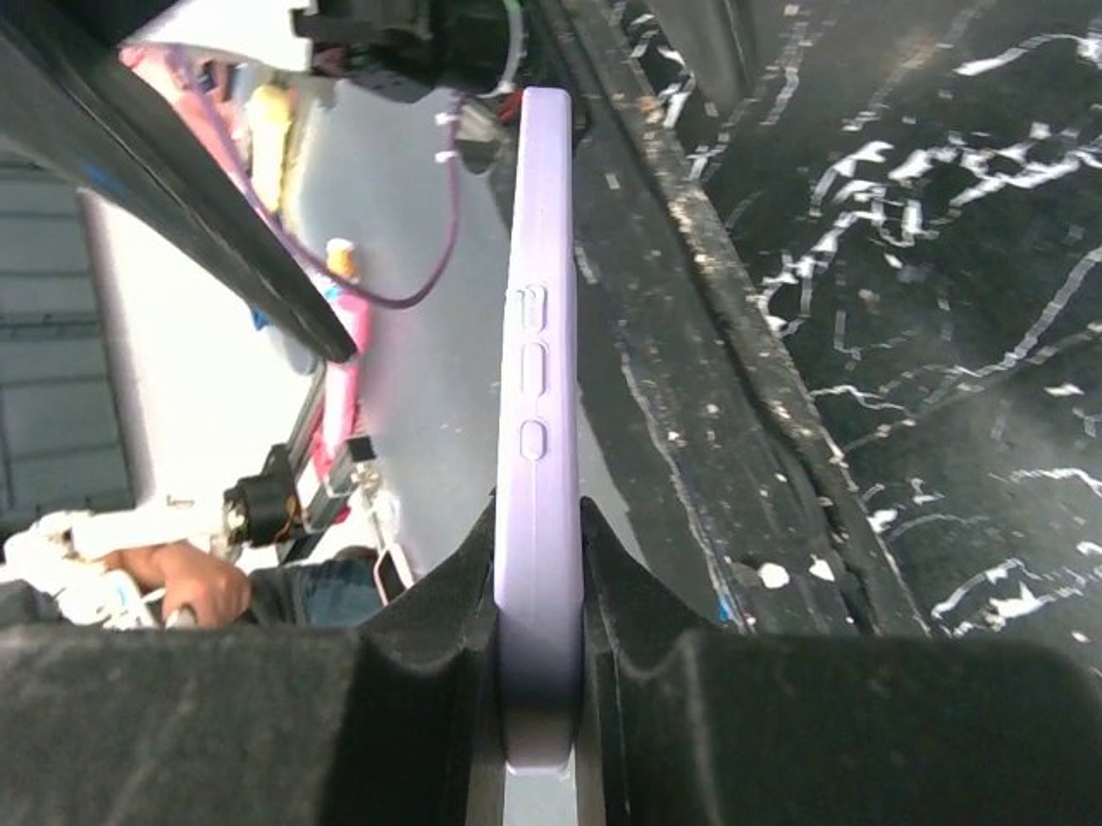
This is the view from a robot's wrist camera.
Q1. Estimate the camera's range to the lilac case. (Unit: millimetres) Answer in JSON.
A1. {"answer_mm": 91}

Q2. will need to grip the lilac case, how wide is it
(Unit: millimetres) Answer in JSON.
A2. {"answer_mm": 11}

